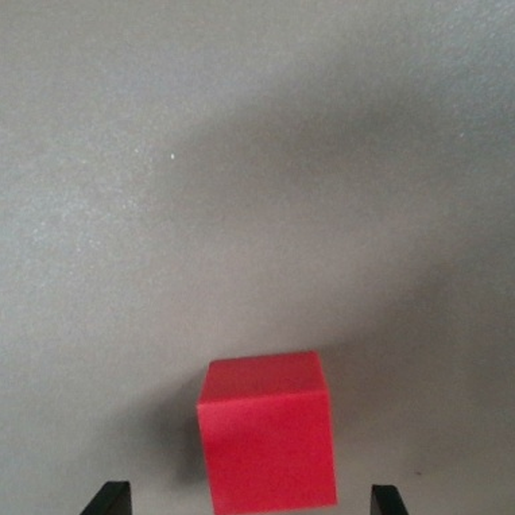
Does the red cube measure wider than 2.2 centimetres across? (Y/N) Y
